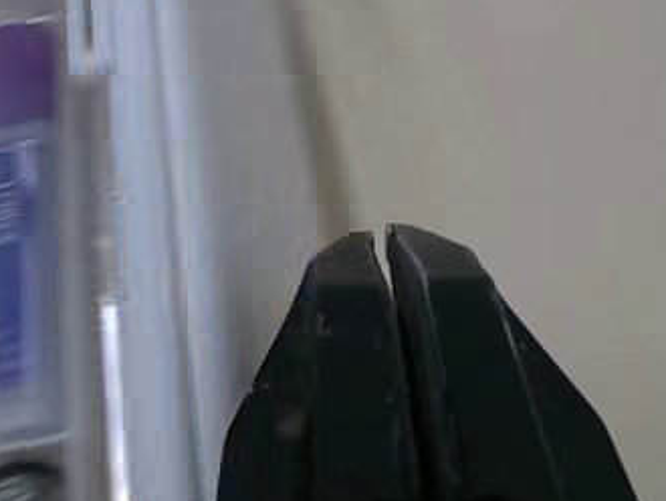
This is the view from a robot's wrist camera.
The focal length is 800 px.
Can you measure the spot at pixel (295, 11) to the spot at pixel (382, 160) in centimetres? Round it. roughly 5 cm
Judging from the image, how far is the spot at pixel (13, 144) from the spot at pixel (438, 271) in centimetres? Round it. About 15 cm, straight-line.
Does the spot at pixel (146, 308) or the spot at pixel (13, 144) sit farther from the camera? Probably the spot at pixel (13, 144).
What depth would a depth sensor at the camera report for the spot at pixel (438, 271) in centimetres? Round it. Approximately 8 cm.
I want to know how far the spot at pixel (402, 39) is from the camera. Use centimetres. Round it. About 22 cm from the camera.
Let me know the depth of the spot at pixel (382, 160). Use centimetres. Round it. Roughly 20 cm from the viewpoint.
